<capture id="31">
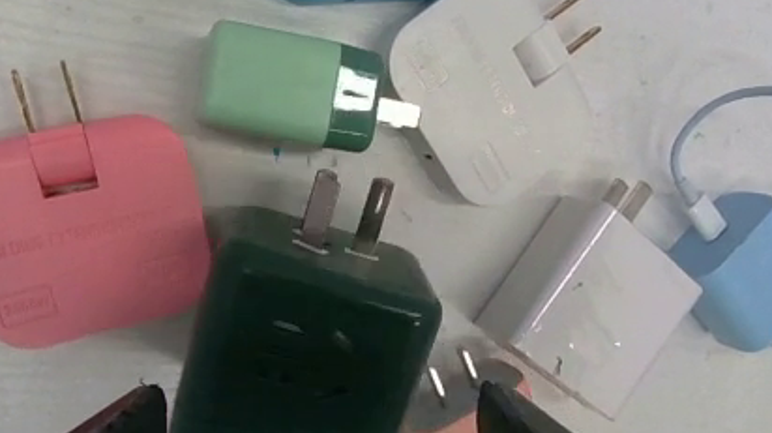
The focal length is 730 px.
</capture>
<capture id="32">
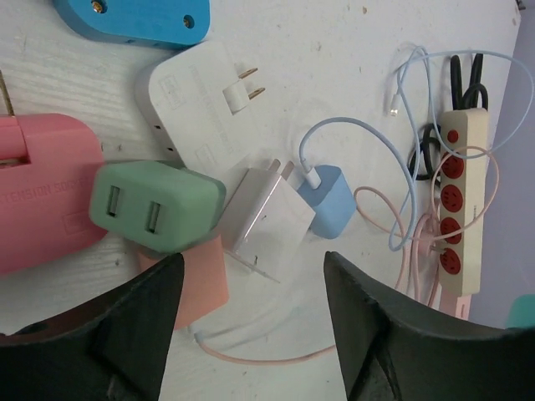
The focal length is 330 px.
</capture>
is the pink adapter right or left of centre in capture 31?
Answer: left
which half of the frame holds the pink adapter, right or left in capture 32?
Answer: left
